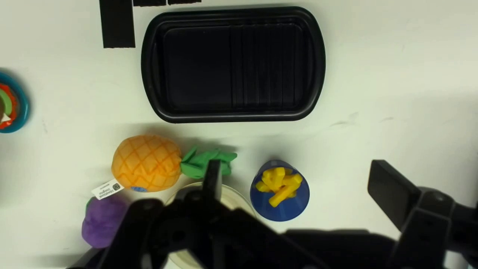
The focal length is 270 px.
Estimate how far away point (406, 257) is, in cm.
7.3
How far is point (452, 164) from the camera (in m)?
0.419
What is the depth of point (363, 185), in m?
0.433
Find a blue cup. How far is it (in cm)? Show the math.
Position in the image: (291, 207)
Edges: (254, 177), (305, 208)
Size in pixels = sqrt((305 - 254)^2 + (208 - 177)^2) = 60 px
True size: about 7.7 cm
Distance = focal length * true size / size in pixels = 270 * 7.7 / 60 = 34.6 cm
